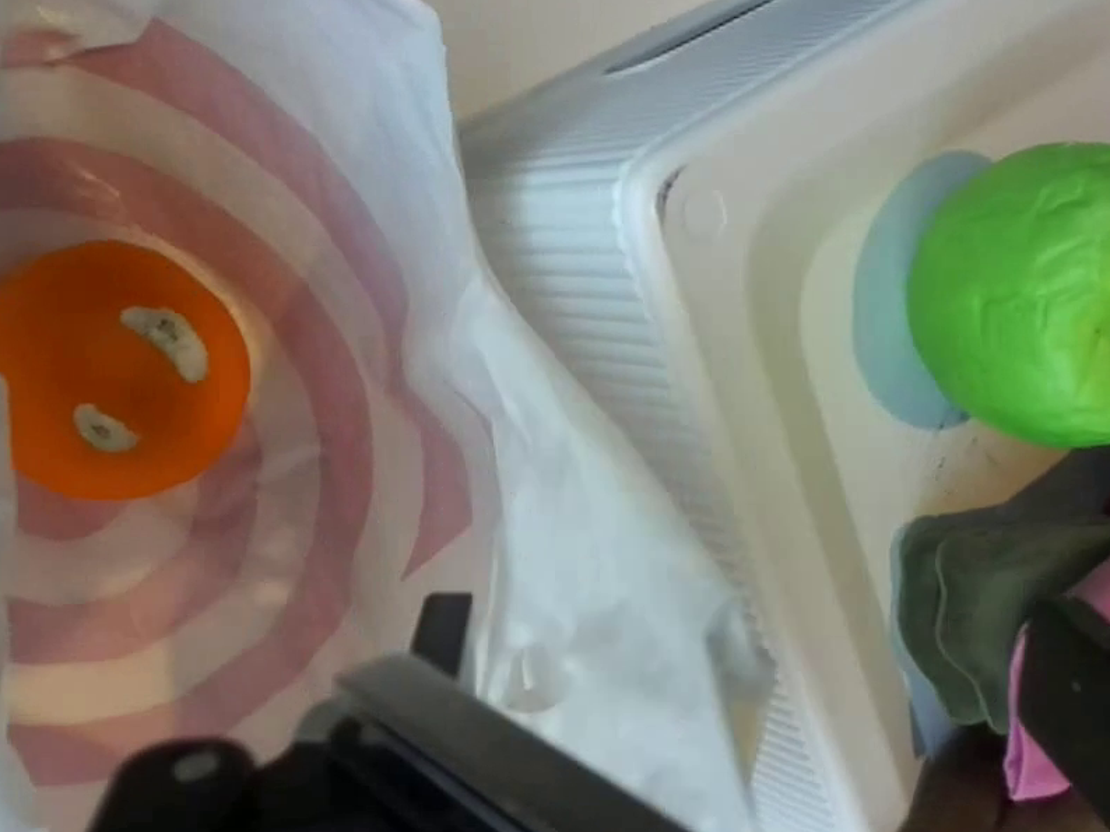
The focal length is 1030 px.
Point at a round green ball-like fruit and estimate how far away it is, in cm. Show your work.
Position in the image: (1086, 259)
Opposite edges: (1082, 144), (1082, 445)
Size in pixels = 445 - 144 = 301 px
Physical size ~ 7.8 cm
Distance from the camera = focal length * physical size / size in pixels = 1030 * 7.8 / 301 = 26.7 cm
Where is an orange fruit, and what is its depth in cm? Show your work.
Position in the image: (111, 339)
Opposite edges: (60, 250), (168, 486)
Size in pixels = sqrt((168 - 60)**2 + (486 - 250)**2) = 260 px
Physical size ~ 7.9 cm
Distance from the camera = focal length * physical size / size in pixels = 1030 * 7.9 / 260 = 31.3 cm
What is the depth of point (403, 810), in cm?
10.1
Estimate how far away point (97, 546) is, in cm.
34.0
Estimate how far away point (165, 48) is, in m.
0.288
